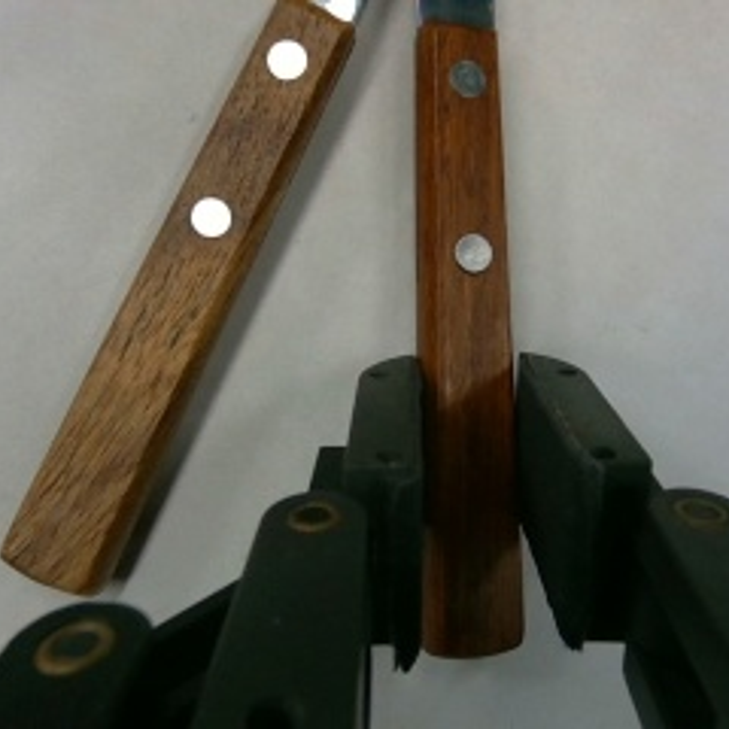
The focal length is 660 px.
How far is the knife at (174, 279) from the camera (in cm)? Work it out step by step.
Real size ≈ 1.4 cm
Edge pixels: (143, 265), (228, 304)
Size in the image = sqrt((228 - 143)^2 + (304 - 265)^2) = 94 px
Depth = focal length * real size / size in the image = 660 * 1.4 / 94 = 9.8 cm
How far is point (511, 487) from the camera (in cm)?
8.9
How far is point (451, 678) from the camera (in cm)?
11.0
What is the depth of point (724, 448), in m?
0.11
